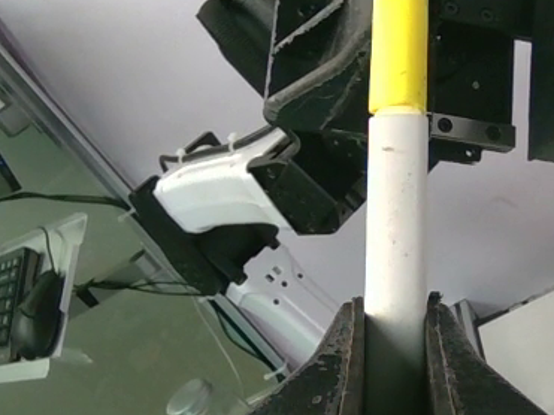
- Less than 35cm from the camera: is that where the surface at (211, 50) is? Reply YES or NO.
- NO
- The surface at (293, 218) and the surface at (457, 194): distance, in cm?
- ~49.9cm
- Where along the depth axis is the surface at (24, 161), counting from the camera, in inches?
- ~34.6in
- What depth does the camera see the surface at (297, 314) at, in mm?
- ~600mm
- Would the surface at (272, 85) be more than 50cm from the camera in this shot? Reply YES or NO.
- NO
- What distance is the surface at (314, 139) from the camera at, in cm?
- ~36.3cm
